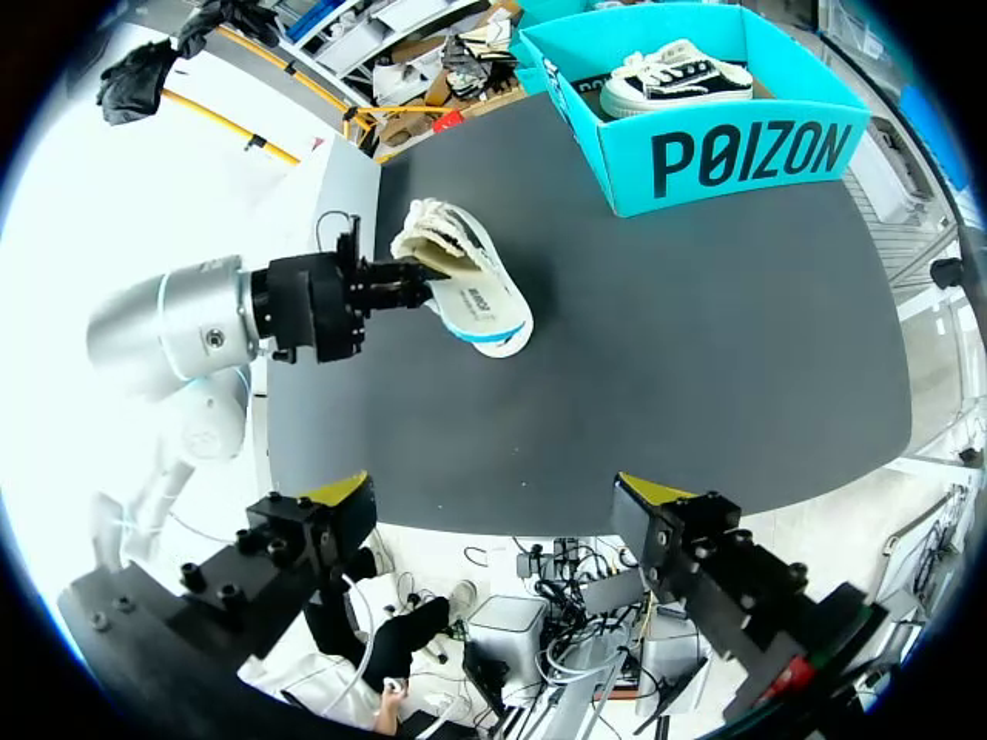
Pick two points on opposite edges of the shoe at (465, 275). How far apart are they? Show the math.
Physical size ≈ 8.4 cm
Endpoints: (429, 301), (498, 253)
Size in the image = √((498 - 429)² + (301 - 253)²) = 84 px
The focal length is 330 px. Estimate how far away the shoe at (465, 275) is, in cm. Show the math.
Distance = focal length · physical size / size in the image = 330 · 8.4 / 84 = 33.0 cm
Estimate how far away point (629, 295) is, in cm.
33.0
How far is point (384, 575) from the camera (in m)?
1.382
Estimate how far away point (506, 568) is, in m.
1.006
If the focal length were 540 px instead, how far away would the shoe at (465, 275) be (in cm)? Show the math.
Distance = focal length · physical size / size in the image = 540 · 8.4 / 84 = 54.0 cm
